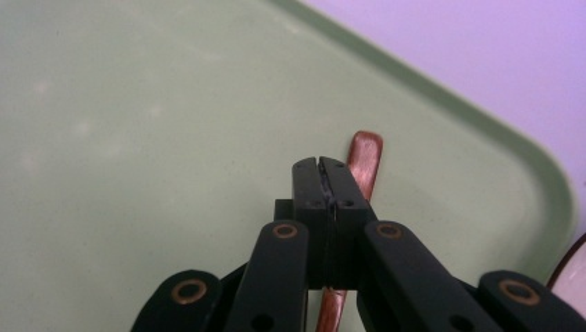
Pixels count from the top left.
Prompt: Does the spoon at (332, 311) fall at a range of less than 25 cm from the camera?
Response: yes

